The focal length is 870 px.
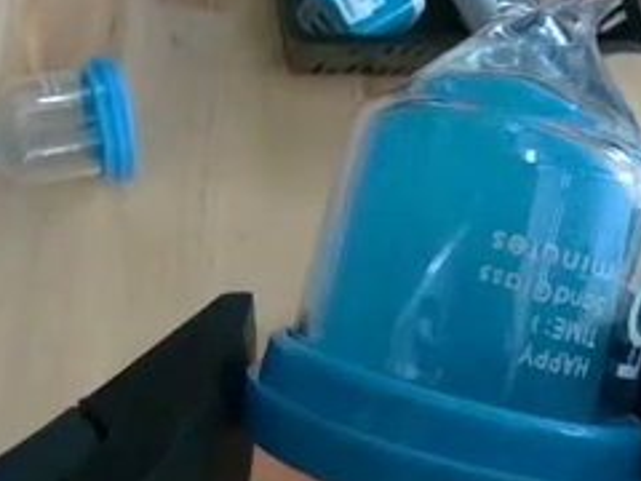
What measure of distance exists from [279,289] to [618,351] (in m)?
0.247

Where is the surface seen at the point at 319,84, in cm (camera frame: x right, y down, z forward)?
(0.0, -6.4, 35.5)

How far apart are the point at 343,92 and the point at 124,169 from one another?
106 mm

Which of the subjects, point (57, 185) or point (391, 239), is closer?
point (391, 239)

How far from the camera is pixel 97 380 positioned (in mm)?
299

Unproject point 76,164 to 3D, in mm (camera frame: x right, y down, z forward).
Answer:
(-83, -26, 299)

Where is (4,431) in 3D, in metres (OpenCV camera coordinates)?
(-0.101, 0.060, 0.286)

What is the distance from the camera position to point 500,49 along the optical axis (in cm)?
8.9

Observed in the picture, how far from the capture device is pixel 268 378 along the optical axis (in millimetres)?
85

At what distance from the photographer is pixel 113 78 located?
287 millimetres

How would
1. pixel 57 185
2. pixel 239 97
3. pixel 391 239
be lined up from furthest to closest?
pixel 239 97 → pixel 57 185 → pixel 391 239

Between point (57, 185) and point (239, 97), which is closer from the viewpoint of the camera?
point (57, 185)

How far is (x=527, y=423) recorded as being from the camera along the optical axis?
0.075m

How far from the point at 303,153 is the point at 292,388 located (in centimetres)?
26.7

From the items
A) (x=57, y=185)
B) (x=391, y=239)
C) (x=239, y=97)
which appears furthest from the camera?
(x=239, y=97)

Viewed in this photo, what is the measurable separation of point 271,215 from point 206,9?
0.294 feet

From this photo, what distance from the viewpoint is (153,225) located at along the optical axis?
319mm

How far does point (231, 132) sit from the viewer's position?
33.8cm

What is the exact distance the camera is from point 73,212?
31.2cm

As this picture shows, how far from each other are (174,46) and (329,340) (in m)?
0.278

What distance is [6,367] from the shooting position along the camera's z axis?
0.957ft
